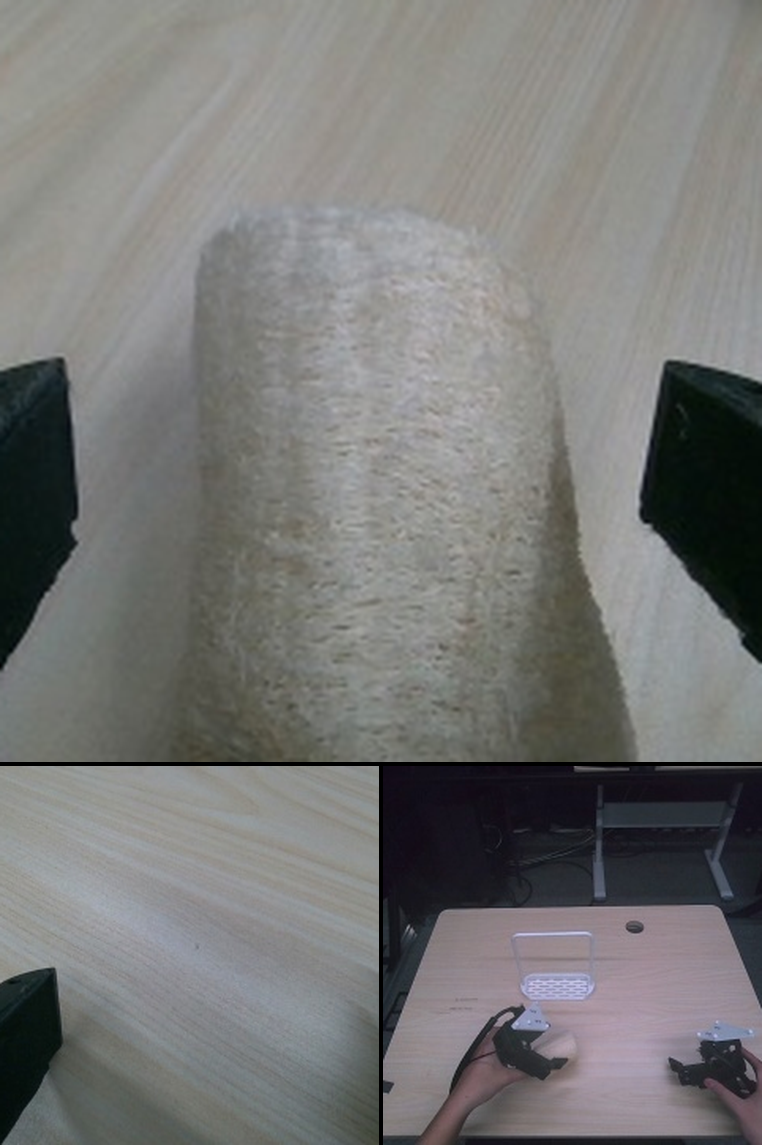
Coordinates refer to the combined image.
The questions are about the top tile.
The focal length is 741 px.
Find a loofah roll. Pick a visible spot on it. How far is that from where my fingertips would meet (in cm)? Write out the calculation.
Where the fingertips would meet: at (359, 402), depth ≈ 11.4 cm
Loofah roll: at (386, 491), depth ≈ 9.2 cm
Forward = object depth - fingertip depth = 9.2 - 11.4 = -2.2 cm
Right of the fingertips ≈ 0.2 cm
Down from the fingertips ≈ 1.0 cm
Distance = √(forward² + right² + down²) = √((-2.2)² + 0.2² + 1.0²) = 2.4 cm
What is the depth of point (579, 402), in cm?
16.5
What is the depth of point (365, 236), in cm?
10.9
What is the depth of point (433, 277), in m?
0.106
